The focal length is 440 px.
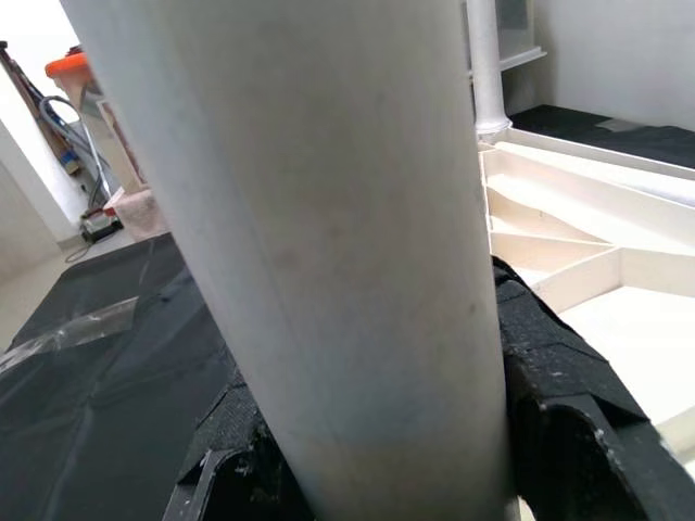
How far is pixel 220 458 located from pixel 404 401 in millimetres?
25

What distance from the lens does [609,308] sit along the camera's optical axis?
272mm

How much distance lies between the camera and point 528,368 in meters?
0.059

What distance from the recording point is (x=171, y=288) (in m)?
0.404

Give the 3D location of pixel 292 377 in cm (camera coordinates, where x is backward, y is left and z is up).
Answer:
(-5.3, 0.7, -1.5)

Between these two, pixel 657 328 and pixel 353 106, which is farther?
pixel 657 328

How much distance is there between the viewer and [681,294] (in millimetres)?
267

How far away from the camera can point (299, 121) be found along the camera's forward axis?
0.151 feet

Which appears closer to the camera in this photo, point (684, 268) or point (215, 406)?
point (215, 406)

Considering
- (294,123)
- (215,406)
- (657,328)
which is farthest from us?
(657,328)

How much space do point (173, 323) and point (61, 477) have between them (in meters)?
0.129

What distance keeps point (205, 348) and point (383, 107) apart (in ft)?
1.001

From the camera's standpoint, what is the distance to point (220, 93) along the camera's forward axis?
0.146ft

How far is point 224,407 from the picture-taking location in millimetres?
66

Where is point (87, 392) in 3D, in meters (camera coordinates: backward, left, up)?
(-0.300, 0.179, -0.095)

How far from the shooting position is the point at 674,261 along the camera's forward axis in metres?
0.269

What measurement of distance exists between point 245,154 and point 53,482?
28.5 cm
